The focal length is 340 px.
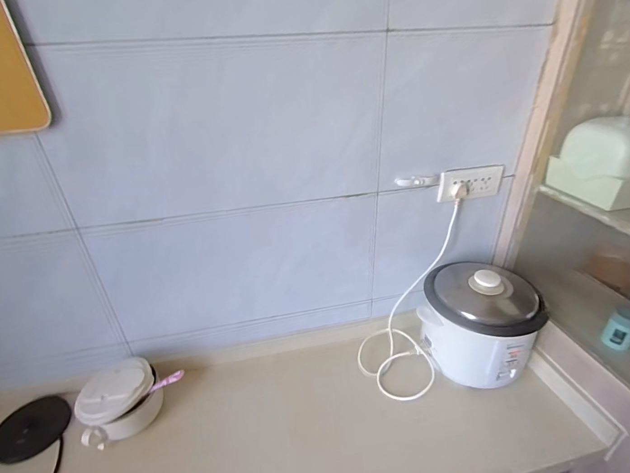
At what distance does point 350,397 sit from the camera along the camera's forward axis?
75.9 cm

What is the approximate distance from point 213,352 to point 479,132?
79.9cm

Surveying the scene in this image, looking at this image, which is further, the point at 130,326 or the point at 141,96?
the point at 130,326

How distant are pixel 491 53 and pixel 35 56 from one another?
778 mm

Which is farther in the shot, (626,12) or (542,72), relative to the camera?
(626,12)

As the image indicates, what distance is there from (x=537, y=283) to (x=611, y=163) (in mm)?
325

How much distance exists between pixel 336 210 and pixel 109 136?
45.4cm

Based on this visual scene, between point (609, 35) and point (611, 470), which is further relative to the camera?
point (609, 35)

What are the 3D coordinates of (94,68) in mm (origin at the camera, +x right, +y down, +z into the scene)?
(-344, -262, 528)

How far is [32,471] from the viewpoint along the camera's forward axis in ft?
2.128

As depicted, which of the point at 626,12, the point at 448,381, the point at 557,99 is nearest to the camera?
the point at 557,99

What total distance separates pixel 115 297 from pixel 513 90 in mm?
956

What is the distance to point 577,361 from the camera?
2.318 ft

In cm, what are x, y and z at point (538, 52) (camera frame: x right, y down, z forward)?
(43.8, -36.0, 66.3)

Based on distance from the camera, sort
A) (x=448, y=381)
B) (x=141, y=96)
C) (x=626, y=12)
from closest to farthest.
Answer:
1. (x=141, y=96)
2. (x=448, y=381)
3. (x=626, y=12)

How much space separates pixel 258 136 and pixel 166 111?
163mm

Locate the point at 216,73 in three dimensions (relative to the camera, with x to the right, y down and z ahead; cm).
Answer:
(-16.6, -27.5, 56.9)

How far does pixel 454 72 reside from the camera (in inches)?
26.26

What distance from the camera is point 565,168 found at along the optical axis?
69.7cm

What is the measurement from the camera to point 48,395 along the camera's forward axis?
2.591 feet

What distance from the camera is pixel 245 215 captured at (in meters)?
0.736

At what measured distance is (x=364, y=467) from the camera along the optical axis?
65.2 centimetres

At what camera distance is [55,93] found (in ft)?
1.768
